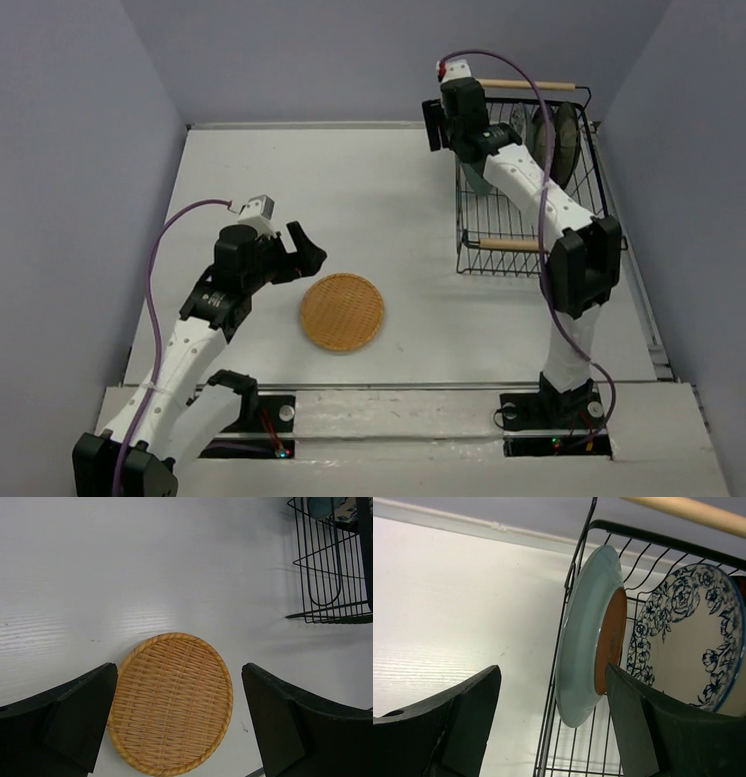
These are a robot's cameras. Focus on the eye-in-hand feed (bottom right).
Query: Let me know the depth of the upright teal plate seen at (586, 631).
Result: approximately 21.0 centimetres
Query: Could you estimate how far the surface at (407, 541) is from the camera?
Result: approximately 35.6 centimetres
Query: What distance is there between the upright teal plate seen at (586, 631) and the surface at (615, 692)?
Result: approximately 9.1 centimetres
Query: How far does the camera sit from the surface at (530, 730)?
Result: approximately 34.3 centimetres
